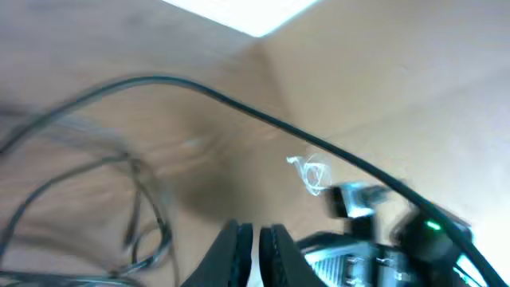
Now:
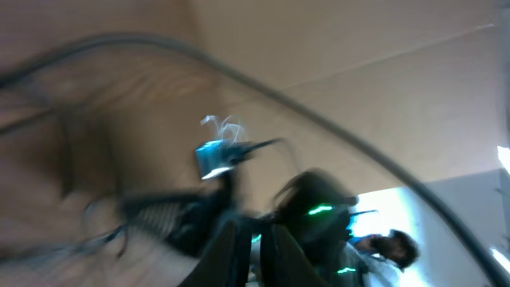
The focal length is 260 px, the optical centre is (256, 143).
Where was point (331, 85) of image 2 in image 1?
[415, 115]
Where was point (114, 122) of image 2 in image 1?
[221, 170]
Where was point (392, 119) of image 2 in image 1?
[498, 144]
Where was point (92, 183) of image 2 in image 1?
[210, 222]
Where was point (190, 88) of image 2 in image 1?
[275, 134]
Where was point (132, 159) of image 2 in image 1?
[236, 201]
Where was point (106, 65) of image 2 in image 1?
[213, 124]
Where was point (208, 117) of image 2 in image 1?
[292, 159]
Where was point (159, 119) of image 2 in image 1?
[253, 164]
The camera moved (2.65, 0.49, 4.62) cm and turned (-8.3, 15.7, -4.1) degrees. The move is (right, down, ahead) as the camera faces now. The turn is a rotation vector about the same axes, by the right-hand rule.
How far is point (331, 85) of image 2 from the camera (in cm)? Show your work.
Match in image 1: (415, 115)
Lens distortion: small
Without the rotation = (415, 115) rotated by (8.3, -15.7, 4.1) degrees = (334, 90)
Parallax in y = 90 − 85 = 5 px, too small to triangulate
Depth by eye ≈ 77.3 cm
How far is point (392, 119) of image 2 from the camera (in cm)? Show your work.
Match in image 1: (498, 144)
Lens distortion: small
Without the rotation = (498, 144) rotated by (8.3, -15.7, 4.1) degrees = (391, 121)
Parallax in y = 121 − 119 = 2 px, too small to triangulate
Depth by eye ≈ 76.6 cm
